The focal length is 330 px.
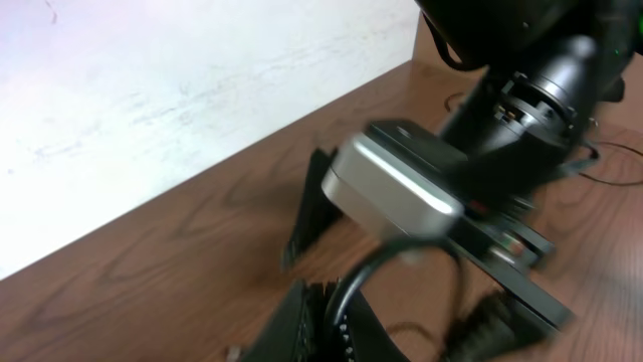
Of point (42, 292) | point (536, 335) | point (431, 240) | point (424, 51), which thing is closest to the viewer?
point (431, 240)

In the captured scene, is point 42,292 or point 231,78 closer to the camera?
point 42,292

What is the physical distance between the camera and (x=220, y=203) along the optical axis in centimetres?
56.4

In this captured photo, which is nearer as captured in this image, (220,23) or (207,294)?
(207,294)

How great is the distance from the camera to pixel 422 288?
0.453 metres

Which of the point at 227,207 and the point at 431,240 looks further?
the point at 227,207

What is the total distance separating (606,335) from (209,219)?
57.5 cm

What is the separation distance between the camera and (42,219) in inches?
17.62

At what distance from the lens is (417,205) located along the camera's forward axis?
95 mm

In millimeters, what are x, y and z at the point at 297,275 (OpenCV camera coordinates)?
(-37, 133, 463)

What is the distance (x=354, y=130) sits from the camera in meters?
0.753

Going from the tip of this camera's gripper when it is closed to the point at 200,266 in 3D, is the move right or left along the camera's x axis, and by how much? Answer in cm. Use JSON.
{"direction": "left", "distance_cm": 17.7}

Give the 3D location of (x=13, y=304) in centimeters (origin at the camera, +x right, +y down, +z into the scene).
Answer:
(-39.9, 15.8, 41.6)

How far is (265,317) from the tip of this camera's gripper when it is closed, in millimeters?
357

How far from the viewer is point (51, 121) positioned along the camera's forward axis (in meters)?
0.409

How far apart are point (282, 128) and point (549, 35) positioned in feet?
2.074

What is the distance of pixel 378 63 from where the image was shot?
37.42 inches

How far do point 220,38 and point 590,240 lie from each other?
69.1cm

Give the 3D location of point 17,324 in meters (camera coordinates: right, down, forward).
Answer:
(-0.376, 0.175, 0.398)

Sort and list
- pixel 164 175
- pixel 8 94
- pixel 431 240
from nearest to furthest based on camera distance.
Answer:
pixel 431 240 → pixel 8 94 → pixel 164 175

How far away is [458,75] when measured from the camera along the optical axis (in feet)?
3.296

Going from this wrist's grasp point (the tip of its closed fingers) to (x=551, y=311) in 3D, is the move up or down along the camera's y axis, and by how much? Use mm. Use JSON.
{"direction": "down", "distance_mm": 19}

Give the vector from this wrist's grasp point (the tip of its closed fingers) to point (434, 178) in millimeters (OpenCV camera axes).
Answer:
(34, -35, 1)

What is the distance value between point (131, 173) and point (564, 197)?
0.760m

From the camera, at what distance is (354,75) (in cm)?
88.2

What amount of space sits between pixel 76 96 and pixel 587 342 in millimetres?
718

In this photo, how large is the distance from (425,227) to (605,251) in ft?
1.935
